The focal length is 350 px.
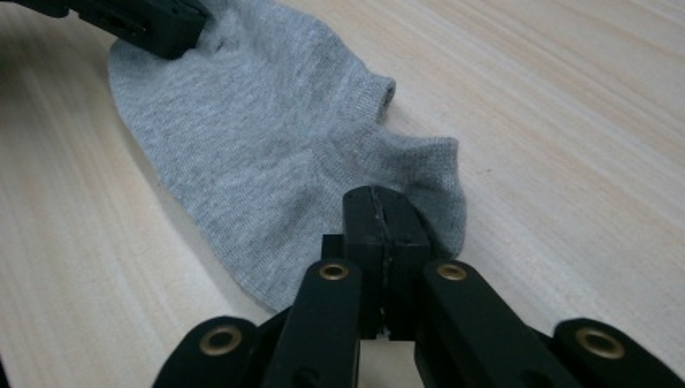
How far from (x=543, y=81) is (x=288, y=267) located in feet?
0.396

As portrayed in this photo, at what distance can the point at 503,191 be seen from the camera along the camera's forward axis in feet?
0.395

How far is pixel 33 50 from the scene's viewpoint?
0.562 ft

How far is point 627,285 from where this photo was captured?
0.105 meters

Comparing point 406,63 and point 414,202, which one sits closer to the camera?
point 414,202

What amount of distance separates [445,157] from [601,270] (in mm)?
67

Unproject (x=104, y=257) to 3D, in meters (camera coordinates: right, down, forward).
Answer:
(-0.084, 0.023, 0.124)

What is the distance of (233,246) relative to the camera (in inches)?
3.86

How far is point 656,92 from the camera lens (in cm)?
13.0

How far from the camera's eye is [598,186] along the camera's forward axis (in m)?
0.118

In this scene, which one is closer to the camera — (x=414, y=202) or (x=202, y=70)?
(x=414, y=202)

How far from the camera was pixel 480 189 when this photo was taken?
12.2 cm

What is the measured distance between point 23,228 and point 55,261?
0.86 inches

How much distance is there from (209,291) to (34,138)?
109 mm

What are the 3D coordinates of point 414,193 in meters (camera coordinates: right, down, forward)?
(0.020, 0.000, 0.096)

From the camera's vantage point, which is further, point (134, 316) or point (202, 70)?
point (202, 70)

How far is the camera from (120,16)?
0.134 meters

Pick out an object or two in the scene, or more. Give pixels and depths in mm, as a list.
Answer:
- sock [265, 138]: 134 mm
